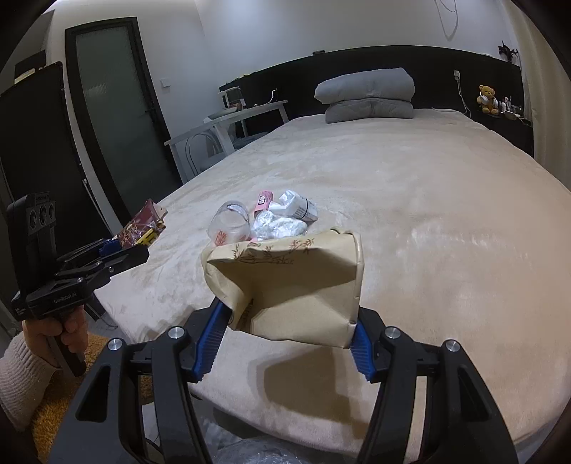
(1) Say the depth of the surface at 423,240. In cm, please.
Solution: 26 cm
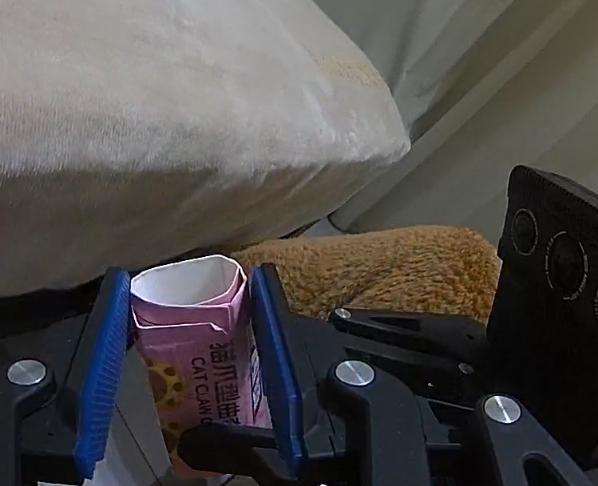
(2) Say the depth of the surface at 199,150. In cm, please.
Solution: 33 cm
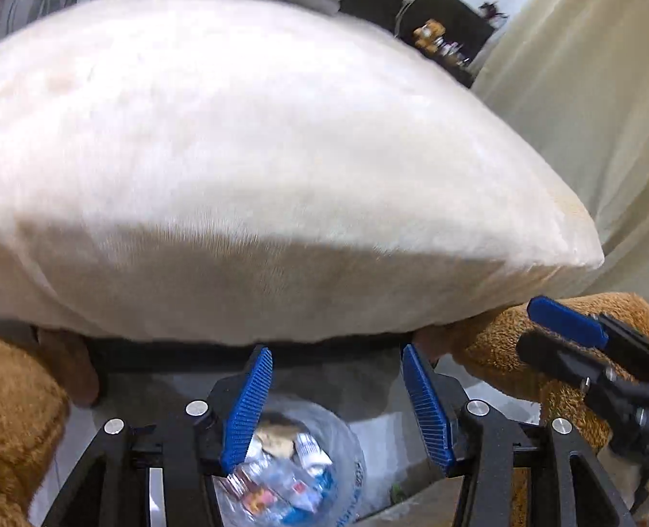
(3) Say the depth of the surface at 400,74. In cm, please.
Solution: 48 cm
